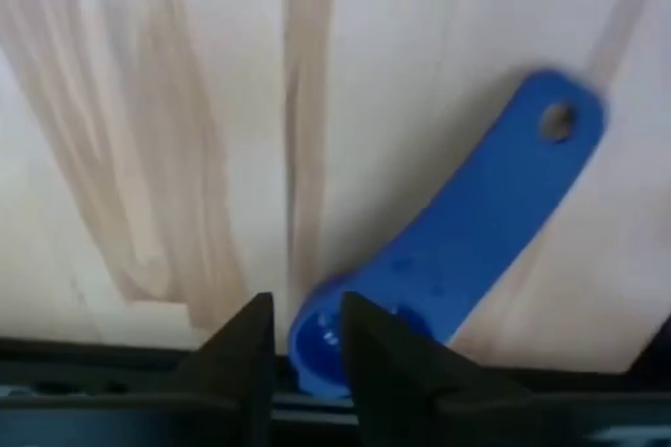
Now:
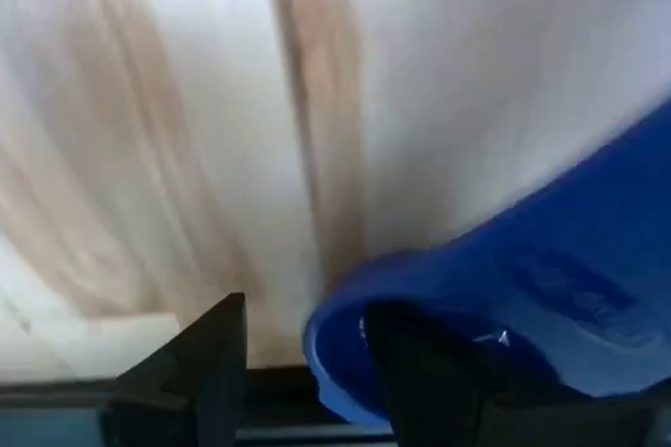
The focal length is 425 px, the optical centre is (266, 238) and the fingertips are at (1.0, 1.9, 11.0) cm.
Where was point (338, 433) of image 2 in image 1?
[299, 402]
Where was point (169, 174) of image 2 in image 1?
[208, 208]
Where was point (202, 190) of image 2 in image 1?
[225, 227]
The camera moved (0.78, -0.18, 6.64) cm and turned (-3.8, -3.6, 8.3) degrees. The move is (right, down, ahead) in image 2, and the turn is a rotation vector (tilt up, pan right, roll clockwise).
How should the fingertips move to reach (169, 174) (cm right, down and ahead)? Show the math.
Match in image 1: (208, 208)
Lens distortion: small
With the camera's turn undone = (208, 208) rotated by (3.8, 3.6, -8.3) degrees = (229, 187)
Shift in x = 229 − 169 = 60 px
Pixels from centre = 229 − 266 = -37 px
Depth = (focal length × move right − pixels from centre × move ahead) ÷ shift = (425 × 0.78 − (-37) × 6.64) ÷ 60 = (331.5 − (-245.68)) ÷ 60 = 577.18 ÷ 60 = 9.6 cm
Right of the camera = (x − centre x) × depth ÷ focal length = (169 − 266) × 9.6 ÷ 425 = -2.2 cm
Down from the camera = (y − centre y) × depth ÷ focal length = (174 − 238) × 9.6 ÷ 425 = -1.4 cm
Offset = (right, down, depth) − fingertips = (-2.2, -1.4, 9.6) − (1.0, 1.9, 11.0) = (-3.2, -3.3, -1.4) cm
Between the fingers? no
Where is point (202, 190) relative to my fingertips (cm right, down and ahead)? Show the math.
Match in image 1: (225, 227)
Lens distortion: small
With the camera's turn undone = (225, 227) rotated by (3.8, 3.6, -8.3) degrees = (248, 203)
Shift in x = 248 − 202 = 46 px
Pixels from centre = 248 − 266 = -18 px
Depth = (focal length × move right − pixels from centre × move ahead) ÷ shift = (425 × 0.78 − (-18) × 6.64) ÷ 46 = (331.5 − (-119.52)) ÷ 46 = 451.02 ÷ 46 = 9.8 cm
Right of the camera = (x − centre x) × depth ÷ focal length = (202 − 266) × 9.8 ÷ 425 = -1.5 cm
Down from the camera = (y − centre y) × depth ÷ focal length = (190 − 238) × 9.8 ÷ 425 = -1.1 cm
Offset = (right, down, depth) − fingertips = (-1.5, -1.1, 9.8) − (1.0, 1.9, 11.0) = (-2.5, -3.0, -1.2) cm
Between the fingers? no
